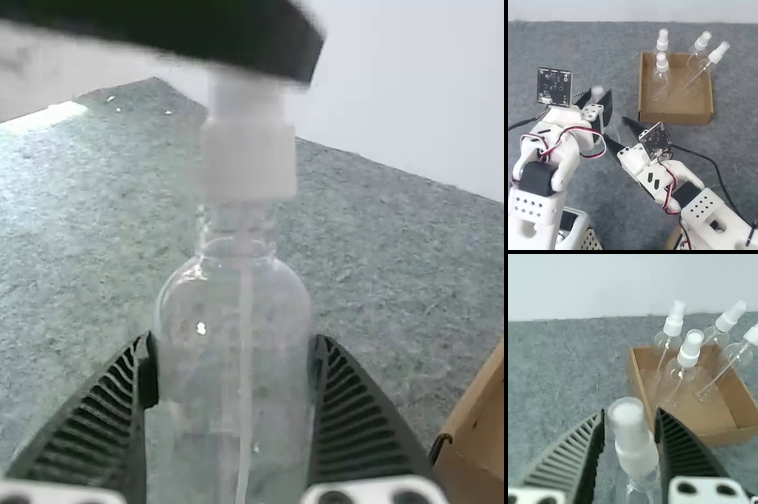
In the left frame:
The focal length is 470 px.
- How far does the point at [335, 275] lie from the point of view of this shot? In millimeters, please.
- 344 millimeters
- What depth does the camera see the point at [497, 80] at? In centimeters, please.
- 39.1 centimeters
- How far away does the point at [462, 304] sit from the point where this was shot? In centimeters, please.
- 32.3 centimeters
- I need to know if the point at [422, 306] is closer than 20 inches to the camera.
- yep
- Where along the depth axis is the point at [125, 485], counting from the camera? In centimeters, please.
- 8.6 centimeters
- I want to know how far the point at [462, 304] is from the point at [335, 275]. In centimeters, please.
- 8.7 centimeters
